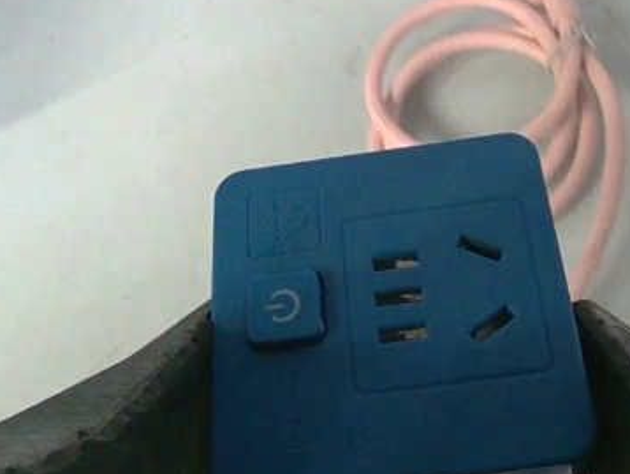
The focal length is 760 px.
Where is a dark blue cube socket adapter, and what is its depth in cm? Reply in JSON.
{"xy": [407, 422], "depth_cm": 11.3}
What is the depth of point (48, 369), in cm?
29.2
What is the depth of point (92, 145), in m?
0.332
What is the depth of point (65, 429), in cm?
8.7
